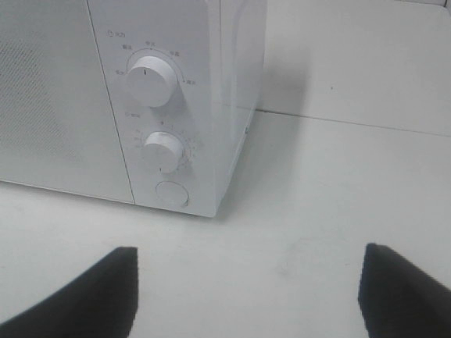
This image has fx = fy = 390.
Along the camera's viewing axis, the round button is 0.41 m out.
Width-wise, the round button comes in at 0.03 m.
